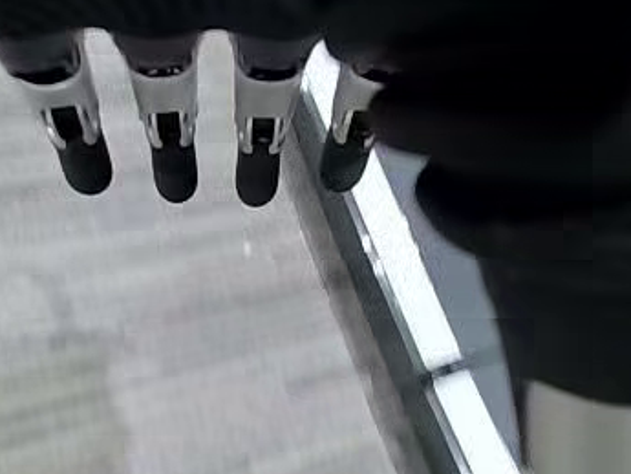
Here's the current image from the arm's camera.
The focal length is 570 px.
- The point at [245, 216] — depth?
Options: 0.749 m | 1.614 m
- 0.749 m
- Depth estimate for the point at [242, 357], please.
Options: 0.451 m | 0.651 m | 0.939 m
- 0.651 m
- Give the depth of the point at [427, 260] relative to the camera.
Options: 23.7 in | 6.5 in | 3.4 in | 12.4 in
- 23.7 in
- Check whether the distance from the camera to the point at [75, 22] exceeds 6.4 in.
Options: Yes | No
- No
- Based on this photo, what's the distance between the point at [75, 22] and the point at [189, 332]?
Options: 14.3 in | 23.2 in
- 23.2 in
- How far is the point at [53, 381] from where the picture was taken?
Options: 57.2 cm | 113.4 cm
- 57.2 cm
